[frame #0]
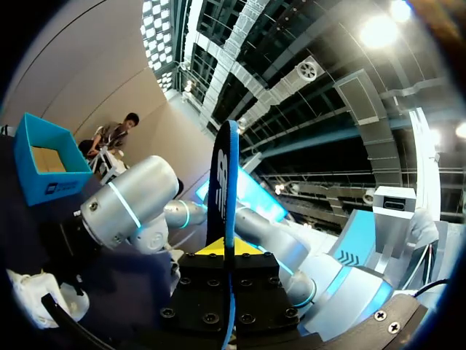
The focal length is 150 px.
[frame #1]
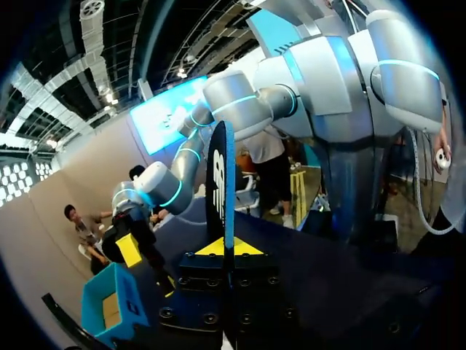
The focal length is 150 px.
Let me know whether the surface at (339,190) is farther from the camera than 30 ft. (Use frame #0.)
No.
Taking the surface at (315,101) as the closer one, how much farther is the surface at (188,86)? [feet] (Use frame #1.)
Behind the surface at (315,101), at a greater camera distance, sits the surface at (188,86), by 3.9 ft.
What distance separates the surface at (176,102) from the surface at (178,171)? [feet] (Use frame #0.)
A straight line from the surface at (176,102) to the surface at (178,171) would be 23.4 ft long.
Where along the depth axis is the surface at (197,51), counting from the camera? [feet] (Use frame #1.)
The photo places the surface at (197,51) at a depth of 16.3 ft.
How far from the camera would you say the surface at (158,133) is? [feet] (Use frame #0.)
The camera sees the surface at (158,133) at a depth of 7.1 ft.
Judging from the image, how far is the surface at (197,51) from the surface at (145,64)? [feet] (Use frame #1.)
A straight line from the surface at (197,51) to the surface at (145,64) would be 7.8 ft long.
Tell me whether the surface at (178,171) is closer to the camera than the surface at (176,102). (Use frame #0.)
Yes.
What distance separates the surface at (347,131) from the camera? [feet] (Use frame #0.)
Relative to the camera, the surface at (347,131) sits at a depth of 11.7 ft.
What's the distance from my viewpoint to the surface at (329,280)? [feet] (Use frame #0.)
Looking through the camera, the surface at (329,280) is about 1.1 ft away.
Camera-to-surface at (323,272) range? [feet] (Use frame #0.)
The camera sees the surface at (323,272) at a depth of 1.3 ft.
